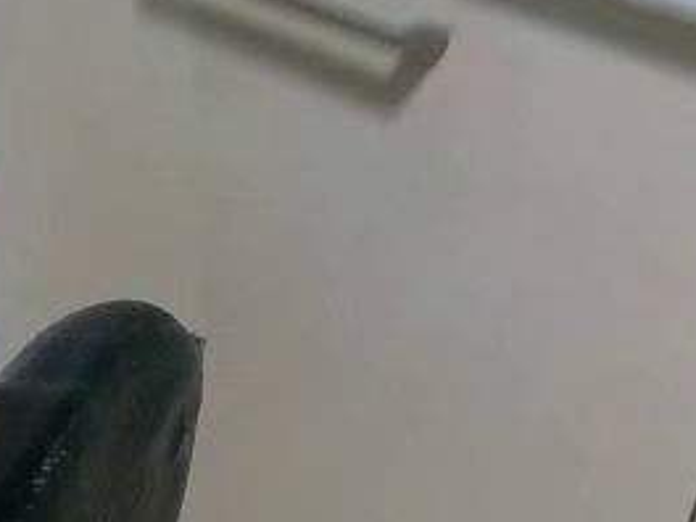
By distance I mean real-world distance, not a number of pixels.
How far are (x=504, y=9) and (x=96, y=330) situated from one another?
1.375ft

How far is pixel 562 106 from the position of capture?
18.87 inches

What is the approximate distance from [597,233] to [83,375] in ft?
1.430

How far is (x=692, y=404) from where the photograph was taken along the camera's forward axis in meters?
0.495

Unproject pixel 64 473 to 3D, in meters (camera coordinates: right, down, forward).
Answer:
(-0.018, 0.014, 0.071)

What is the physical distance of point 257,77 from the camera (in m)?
0.608

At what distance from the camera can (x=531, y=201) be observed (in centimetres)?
51.3

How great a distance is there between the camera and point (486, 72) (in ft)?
1.644

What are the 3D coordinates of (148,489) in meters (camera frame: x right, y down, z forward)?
(-0.016, 0.018, 0.086)

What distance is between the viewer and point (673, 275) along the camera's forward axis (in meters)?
0.475

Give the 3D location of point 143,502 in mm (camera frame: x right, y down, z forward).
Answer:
(-16, 19, 86)

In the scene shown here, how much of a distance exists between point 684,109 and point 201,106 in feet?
1.030

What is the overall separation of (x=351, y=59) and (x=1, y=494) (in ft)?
1.648

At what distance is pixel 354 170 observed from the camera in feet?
1.922

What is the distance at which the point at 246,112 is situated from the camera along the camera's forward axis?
2.056 ft

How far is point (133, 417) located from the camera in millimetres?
82
